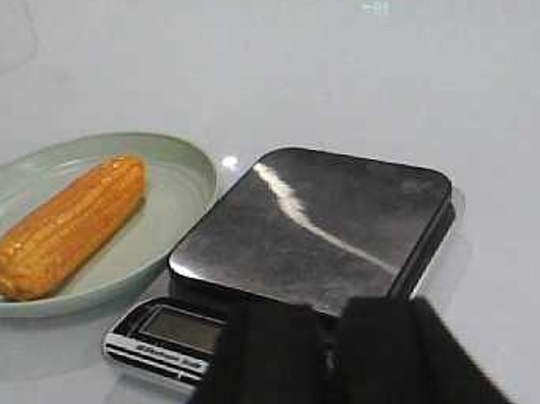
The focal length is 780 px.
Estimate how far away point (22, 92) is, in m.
0.774
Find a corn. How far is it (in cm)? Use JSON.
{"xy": [43, 248], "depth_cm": 47.0}
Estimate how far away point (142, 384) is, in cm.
41.8
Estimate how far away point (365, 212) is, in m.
0.460
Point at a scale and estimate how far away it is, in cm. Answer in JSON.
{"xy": [318, 229], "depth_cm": 45.2}
